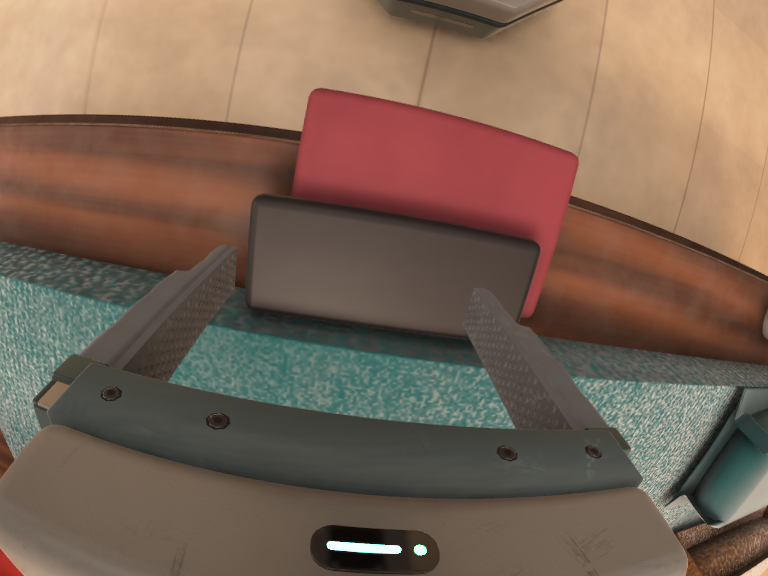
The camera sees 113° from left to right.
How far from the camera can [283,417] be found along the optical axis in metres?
0.072

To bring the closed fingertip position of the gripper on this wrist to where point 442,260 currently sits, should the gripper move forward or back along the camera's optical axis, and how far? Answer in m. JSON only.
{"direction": "forward", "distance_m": 0.070}

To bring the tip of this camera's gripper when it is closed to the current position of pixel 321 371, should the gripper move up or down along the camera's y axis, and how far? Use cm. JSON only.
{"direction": "down", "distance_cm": 6.1}

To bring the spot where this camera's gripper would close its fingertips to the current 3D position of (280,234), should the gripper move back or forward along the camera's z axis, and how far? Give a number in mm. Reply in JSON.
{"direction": "forward", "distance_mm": 56}

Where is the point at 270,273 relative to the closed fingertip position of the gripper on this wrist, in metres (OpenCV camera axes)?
(-0.066, -0.010, 0.065)

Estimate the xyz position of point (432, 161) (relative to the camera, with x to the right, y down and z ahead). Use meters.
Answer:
(0.035, -0.092, 0.272)

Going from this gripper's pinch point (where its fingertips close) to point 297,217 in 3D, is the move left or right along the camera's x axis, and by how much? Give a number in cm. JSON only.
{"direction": "left", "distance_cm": 4.3}

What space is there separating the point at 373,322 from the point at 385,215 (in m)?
0.081

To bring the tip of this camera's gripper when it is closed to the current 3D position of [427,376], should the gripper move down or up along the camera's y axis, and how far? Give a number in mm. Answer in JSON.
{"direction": "down", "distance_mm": 67}

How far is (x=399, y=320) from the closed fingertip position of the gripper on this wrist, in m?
0.093

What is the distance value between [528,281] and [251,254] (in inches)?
8.23

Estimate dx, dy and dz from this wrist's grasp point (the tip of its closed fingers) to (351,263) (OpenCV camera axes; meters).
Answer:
(-0.007, -0.017, 0.067)

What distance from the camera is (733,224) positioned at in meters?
1.011

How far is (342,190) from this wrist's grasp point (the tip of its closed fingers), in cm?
10.0

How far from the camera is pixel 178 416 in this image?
2.53 inches

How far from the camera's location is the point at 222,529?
0.045 meters

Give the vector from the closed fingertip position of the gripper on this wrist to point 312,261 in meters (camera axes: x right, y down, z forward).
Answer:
(-0.034, -0.019, 0.064)

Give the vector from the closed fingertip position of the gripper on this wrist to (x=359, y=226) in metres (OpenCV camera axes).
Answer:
(-0.001, -0.042, 0.057)

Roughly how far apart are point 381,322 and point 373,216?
3.17 inches

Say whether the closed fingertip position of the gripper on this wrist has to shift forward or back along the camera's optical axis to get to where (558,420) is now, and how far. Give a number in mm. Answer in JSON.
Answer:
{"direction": "back", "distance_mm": 96}
